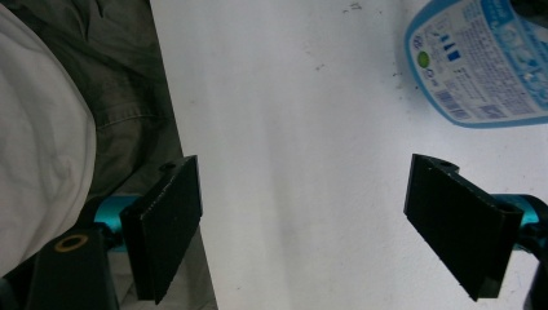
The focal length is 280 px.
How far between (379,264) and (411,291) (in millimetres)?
36

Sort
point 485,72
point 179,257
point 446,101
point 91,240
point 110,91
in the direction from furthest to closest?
point 110,91
point 446,101
point 485,72
point 179,257
point 91,240

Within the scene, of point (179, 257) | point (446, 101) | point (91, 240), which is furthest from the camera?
point (446, 101)

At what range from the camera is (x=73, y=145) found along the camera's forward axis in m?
0.244

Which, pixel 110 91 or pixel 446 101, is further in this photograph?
pixel 110 91

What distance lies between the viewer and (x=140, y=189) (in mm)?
278

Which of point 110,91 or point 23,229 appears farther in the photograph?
point 110,91

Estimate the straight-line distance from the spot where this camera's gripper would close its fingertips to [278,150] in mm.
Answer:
120

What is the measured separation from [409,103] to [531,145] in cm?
11.2

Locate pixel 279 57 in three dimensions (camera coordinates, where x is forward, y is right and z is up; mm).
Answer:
(231, 5, 80)

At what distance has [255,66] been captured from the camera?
23.1 cm

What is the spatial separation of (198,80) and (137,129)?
103mm

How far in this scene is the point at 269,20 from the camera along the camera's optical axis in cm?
23.1

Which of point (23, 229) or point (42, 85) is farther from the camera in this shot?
point (42, 85)

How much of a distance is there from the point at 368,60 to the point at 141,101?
227mm

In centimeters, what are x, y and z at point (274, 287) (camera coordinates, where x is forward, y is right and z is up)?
(23.2, 0.1, -11.0)

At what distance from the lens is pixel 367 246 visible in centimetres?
23.4

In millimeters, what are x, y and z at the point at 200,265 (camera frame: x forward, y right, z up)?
(254, -66, -101)

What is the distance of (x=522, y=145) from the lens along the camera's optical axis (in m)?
0.237

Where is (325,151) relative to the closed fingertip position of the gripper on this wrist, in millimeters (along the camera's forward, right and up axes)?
(120, 34, 9)

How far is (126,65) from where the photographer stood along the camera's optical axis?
291mm

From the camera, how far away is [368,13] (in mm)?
233

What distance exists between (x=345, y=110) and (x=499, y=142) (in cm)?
13.5

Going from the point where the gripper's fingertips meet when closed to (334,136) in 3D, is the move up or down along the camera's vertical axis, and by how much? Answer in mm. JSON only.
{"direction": "up", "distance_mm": 22}

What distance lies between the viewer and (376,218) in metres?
0.234

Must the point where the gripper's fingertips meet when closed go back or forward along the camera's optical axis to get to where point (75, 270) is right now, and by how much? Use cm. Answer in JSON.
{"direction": "back", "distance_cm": 6.0}

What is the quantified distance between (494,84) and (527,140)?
0.123m
